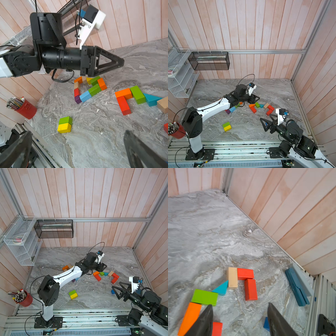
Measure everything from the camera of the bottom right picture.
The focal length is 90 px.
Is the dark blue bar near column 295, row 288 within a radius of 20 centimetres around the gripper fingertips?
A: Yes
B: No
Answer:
B: No
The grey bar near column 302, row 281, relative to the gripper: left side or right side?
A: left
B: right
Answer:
B: right
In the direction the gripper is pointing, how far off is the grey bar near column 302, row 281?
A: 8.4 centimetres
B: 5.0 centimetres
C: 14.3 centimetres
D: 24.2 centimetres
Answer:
D: 24.2 centimetres
